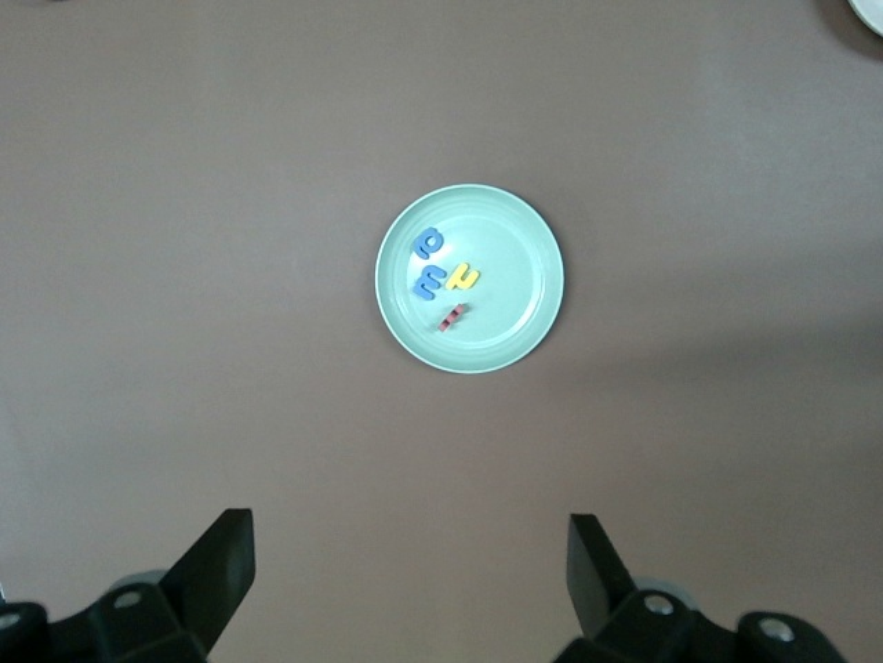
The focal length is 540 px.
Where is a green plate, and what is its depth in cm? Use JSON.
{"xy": [518, 297], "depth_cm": 58.2}
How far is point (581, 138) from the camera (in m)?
0.555
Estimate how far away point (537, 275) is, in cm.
57.4
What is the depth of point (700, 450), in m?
0.592
